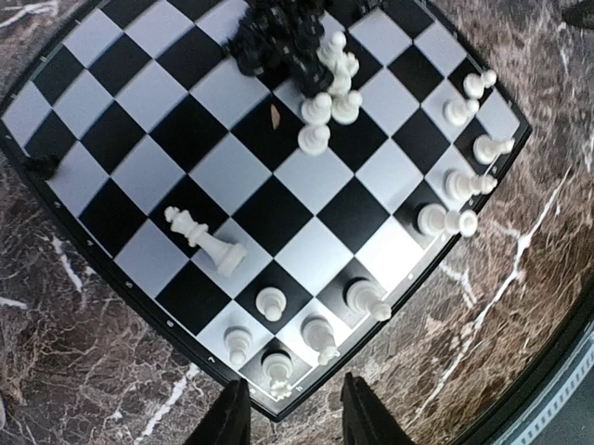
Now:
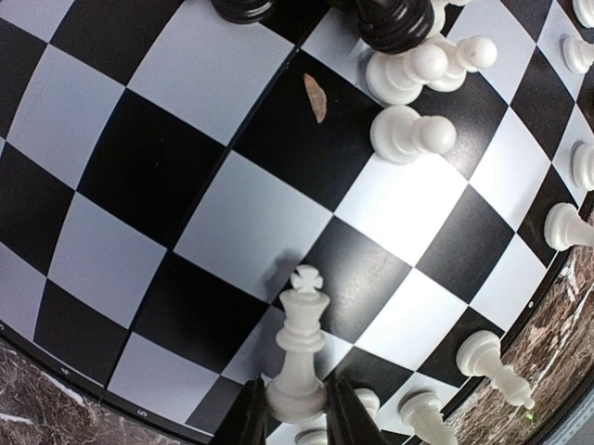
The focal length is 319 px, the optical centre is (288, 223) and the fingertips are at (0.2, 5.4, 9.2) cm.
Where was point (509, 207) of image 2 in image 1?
[386, 197]
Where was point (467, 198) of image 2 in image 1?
[352, 184]
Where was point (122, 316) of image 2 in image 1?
[146, 206]
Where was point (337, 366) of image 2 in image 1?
[261, 271]
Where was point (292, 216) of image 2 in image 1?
[252, 170]
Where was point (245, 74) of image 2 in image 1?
[244, 99]
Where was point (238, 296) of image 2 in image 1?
[214, 207]
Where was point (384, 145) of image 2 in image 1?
[303, 143]
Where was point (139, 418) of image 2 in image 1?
[125, 290]
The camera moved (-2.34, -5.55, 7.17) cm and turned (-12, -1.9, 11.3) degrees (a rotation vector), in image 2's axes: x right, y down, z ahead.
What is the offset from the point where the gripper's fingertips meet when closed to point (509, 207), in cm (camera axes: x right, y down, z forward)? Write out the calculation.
Match in image 1: (386, 197)
Lens distortion: too large to triangulate
Depth by eye ~ 9.2 cm
Right of the camera ~ 7.6 cm
Down from the camera ~ -0.6 cm
From the fingertips = (right, down, depth) - fingertips = (7.6, -0.6, 9.2) - (0.2, 5.4, 9.2) = (7.4, -6.0, 0.0) cm
Between the fingers? no
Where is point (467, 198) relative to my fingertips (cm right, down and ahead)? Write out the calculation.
Match in image 1: (352, 184)
Lens distortion: too large to triangulate
Depth by eye ~ 8.9 cm
Right of the camera ~ 5.6 cm
Down from the camera ~ -0.8 cm
From the fingertips = (right, down, depth) - fingertips = (5.6, -0.8, 8.9) - (0.2, 5.4, 9.2) = (5.4, -6.2, -0.3) cm
Between the fingers? no
